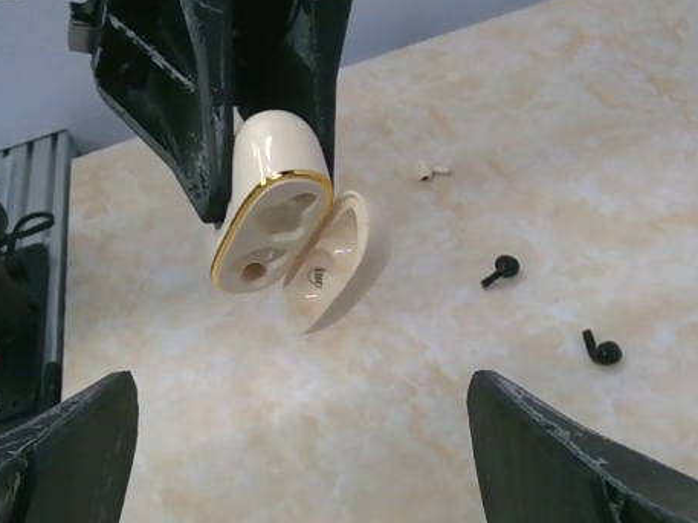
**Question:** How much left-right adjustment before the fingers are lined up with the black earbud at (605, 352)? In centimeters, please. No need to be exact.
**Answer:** Right 19 cm

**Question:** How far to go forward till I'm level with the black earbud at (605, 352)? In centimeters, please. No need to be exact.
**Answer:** 16 cm

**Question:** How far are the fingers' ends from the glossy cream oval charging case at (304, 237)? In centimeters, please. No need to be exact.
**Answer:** 4 cm

